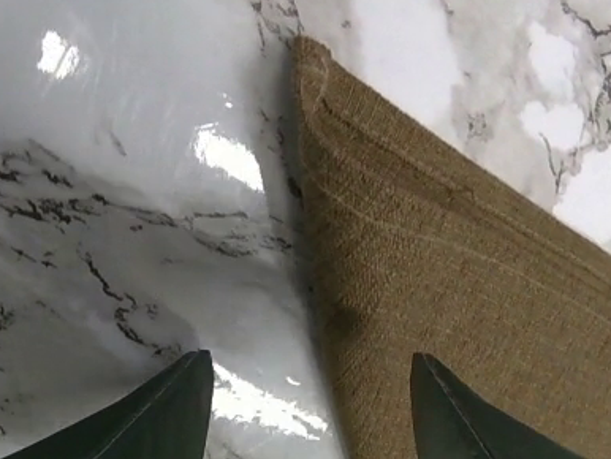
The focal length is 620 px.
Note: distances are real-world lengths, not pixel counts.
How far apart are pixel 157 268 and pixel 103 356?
24 millimetres

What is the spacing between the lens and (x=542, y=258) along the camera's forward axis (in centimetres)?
19.6

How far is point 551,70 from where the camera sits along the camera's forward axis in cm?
18.0

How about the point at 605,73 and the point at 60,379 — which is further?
the point at 605,73

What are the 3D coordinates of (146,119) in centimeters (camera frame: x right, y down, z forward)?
(-3.3, -2.3, 13.4)

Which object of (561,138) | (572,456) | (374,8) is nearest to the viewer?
(572,456)

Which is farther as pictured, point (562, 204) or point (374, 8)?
point (562, 204)

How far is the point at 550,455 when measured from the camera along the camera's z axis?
8.1 centimetres

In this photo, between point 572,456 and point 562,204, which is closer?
point 572,456

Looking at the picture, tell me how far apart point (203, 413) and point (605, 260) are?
150 millimetres

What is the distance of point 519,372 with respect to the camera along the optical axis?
20.8 centimetres

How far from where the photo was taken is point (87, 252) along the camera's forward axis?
0.442 ft

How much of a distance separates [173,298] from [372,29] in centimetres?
7.9

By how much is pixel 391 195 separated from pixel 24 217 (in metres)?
0.08

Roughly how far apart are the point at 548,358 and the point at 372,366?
0.08 meters

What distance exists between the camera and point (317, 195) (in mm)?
149

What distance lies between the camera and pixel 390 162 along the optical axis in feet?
0.53

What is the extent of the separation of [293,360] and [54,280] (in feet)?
0.21

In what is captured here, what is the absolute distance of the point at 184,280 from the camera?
0.481 feet

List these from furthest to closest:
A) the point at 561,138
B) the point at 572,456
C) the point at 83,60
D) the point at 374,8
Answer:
the point at 561,138, the point at 374,8, the point at 83,60, the point at 572,456

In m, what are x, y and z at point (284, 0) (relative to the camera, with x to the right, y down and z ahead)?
(-0.004, -0.049, 0.140)

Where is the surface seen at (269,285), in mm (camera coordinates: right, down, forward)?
(-9, 14, 157)

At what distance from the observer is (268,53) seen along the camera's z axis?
0.14m
